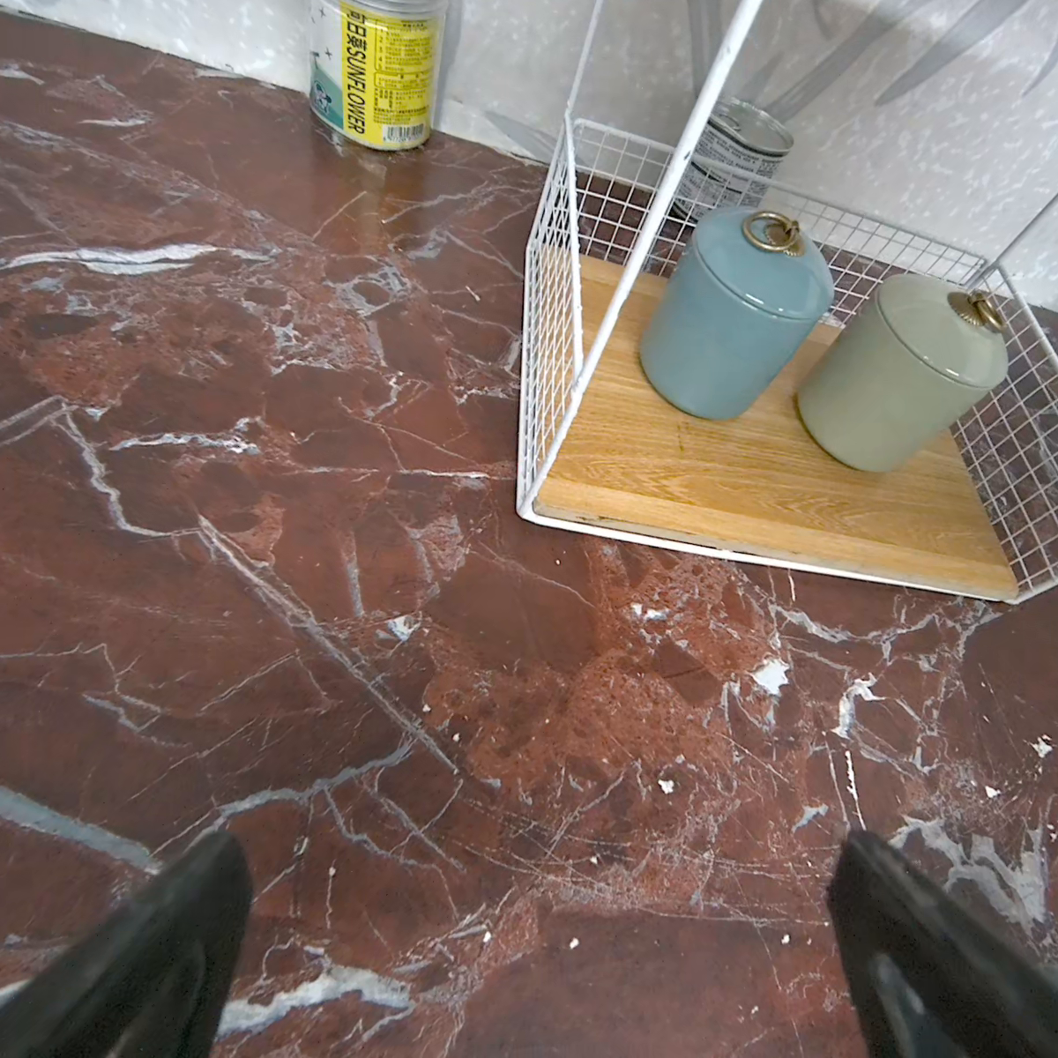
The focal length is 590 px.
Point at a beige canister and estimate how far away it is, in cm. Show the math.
Position in the image: (916, 358)
Edges: (856, 314), (948, 424)
Span in the image = sqrt((948 - 856)**2 + (424 - 314)**2) = 143 px
Actual span ~ 7.0 cm
Distance from the camera = focal length * actual span / span in the image = 590 * 7.0 / 143 = 28.9 cm
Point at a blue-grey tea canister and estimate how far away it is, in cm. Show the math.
Position in the image: (746, 302)
Edges: (670, 281), (799, 346)
Span in the image = sqrt((799 - 670)**2 + (346 - 281)**2) = 144 px
Actual span ~ 7.0 cm
Distance from the camera = focal length * actual span / span in the image = 590 * 7.0 / 144 = 28.7 cm
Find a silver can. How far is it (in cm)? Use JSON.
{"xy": [746, 141], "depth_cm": 41.5}
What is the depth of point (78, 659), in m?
0.205
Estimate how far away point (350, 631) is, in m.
0.236
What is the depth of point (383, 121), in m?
0.383
